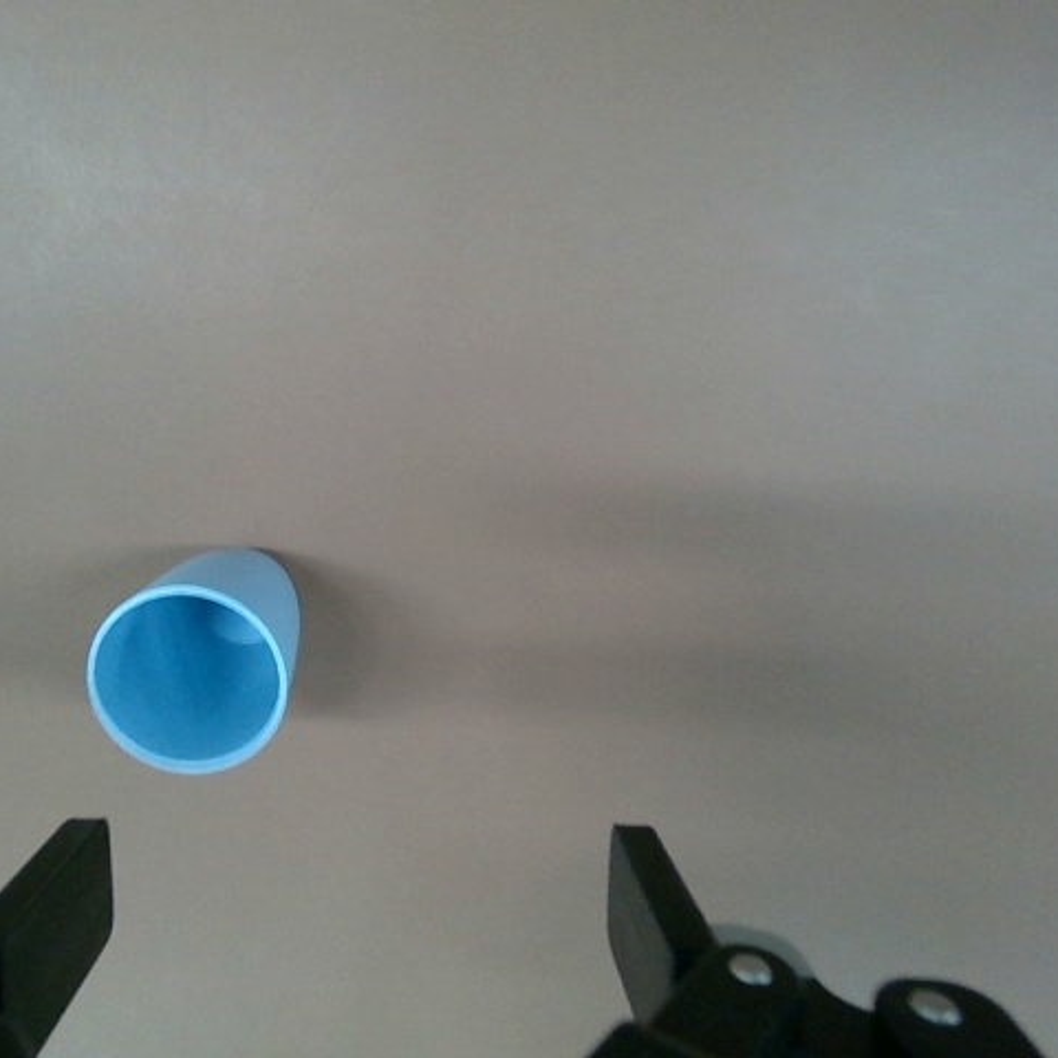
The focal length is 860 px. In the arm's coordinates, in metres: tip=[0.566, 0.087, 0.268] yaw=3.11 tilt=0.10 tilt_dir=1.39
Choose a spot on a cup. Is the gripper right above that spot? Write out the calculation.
Cup: at (195, 666)
Going straight down, the gripper lands at: (404, 537)
Gap right in the image ≈ -0.099 m
Gap up in the image ≈ -0.054 m
Image right, in the arm's axes = (cos(yaw), sin(yaw)) = (cos(3.11), sin(3.11)) = (-1.000, 0.032)
Image up, in the arm's axes = (-sin(yaw), cos(yaw)) = (-0.032, -1.000)
Move = gap right × image right + gap up × image up = -0.099 × (-1.000, 0.032) + (-0.054) × (-0.032, -1.000) = (0.101, 0.051) m
Target = tip + move = (0.566, 0.087) + (0.101, 0.051) = (0.667, 0.138) m
Length of the move = √(0.101² + 0.051²) = 0.113 m
Lined up (within 0.02 m)? 0.113 ≥ 0.02, so no
